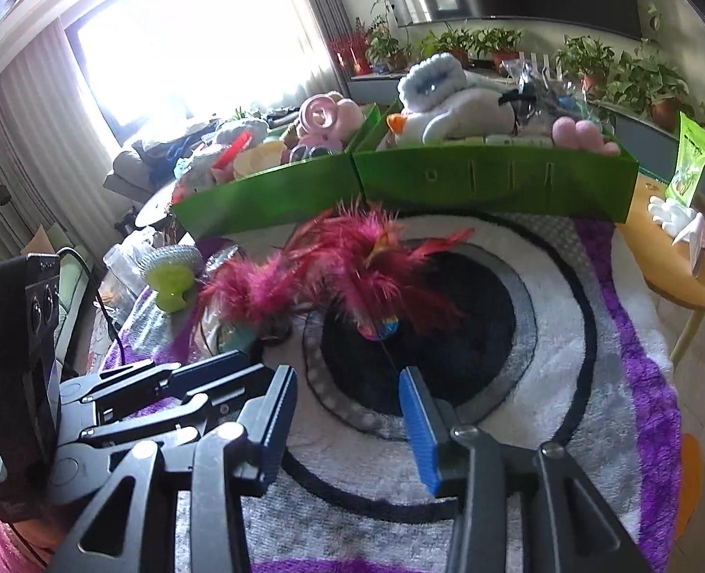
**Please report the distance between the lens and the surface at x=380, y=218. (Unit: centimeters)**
Roughly 17 centimeters.

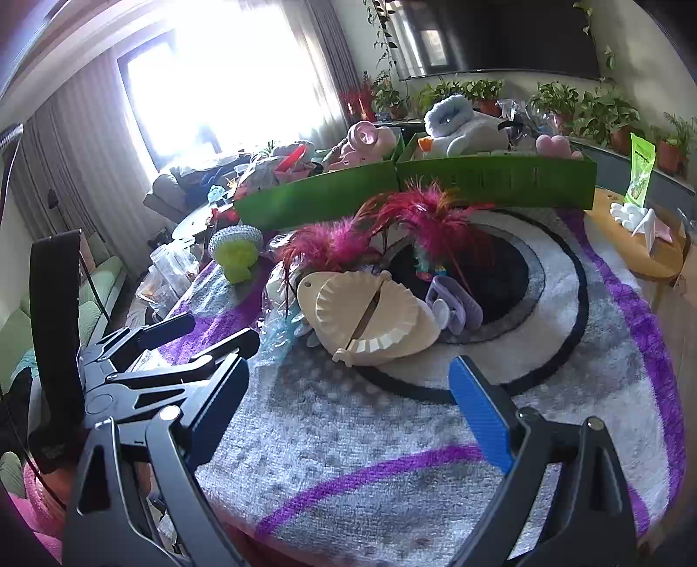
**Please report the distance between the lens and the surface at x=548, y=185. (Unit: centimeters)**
Roughly 25 centimeters.

